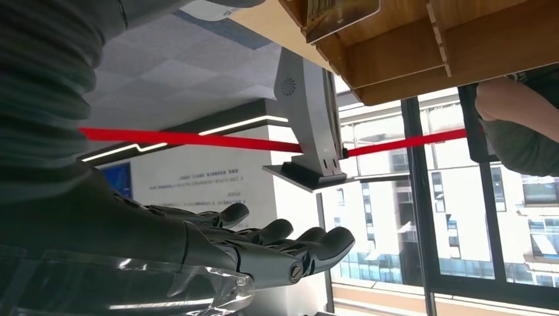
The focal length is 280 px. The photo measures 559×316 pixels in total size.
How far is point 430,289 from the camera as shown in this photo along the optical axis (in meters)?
3.389

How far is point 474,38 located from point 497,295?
3.851 m

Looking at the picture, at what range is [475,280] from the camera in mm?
3149

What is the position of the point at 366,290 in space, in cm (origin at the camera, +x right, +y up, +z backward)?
(124.1, -181.6, -397.2)

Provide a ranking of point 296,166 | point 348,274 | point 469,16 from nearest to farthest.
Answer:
point 469,16 → point 296,166 → point 348,274

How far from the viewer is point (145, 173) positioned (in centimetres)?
485.8

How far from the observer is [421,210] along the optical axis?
331.4 centimetres

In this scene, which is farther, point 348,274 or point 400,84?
point 348,274

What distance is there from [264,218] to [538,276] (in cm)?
289.9

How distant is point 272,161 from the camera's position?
3.399 meters

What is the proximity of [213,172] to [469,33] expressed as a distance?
12.394ft

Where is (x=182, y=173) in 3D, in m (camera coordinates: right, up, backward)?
(-1.437, -0.176, -4.262)

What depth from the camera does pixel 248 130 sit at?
11.685 ft

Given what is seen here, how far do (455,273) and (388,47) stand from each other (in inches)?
150.28

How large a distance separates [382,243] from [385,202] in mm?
566

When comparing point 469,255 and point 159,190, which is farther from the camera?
point 159,190

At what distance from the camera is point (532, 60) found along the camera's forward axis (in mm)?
251

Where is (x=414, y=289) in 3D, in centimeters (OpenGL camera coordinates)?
(174.4, -164.3, -362.1)

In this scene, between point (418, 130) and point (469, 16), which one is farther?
point (418, 130)

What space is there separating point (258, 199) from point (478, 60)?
3.266 meters

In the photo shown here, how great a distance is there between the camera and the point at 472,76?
27.8 centimetres

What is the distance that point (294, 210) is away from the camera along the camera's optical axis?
362.1 cm

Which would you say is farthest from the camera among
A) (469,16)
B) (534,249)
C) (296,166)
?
(534,249)
